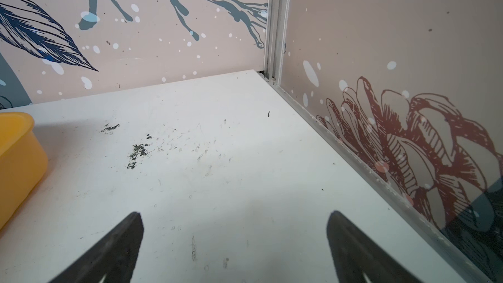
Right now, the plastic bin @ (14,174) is 25.6 cm from the gripper tips.
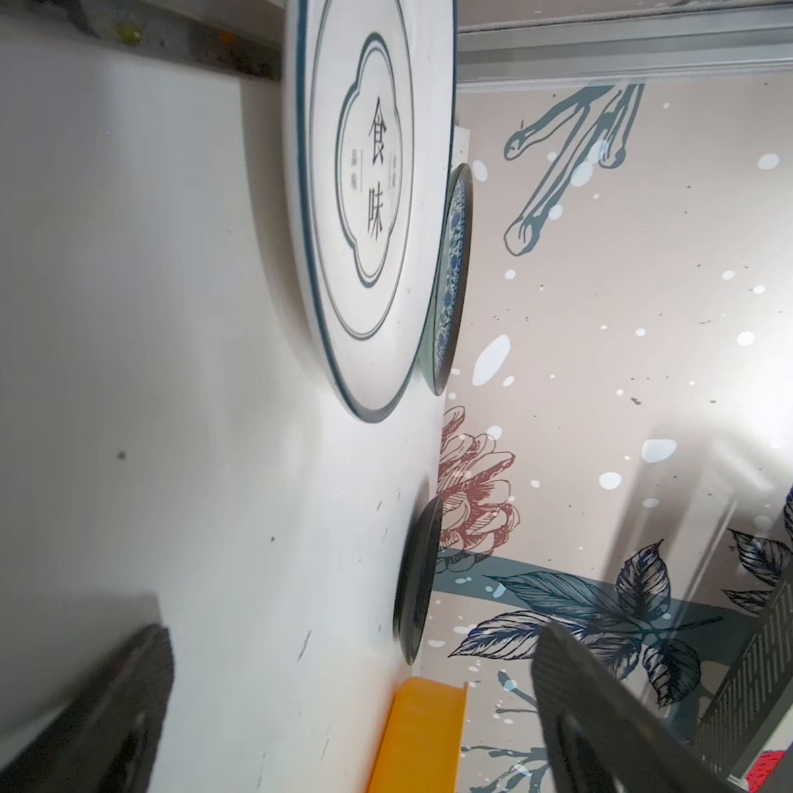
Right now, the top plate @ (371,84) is 15.7 cm from the gripper tips.
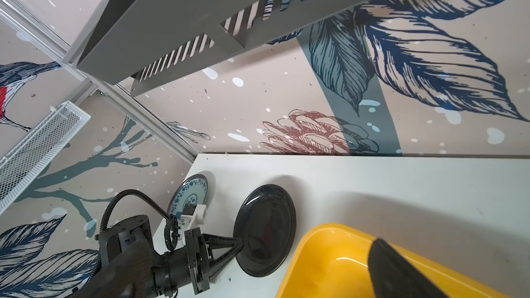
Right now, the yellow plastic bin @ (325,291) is 29.5 cm from the gripper tips.
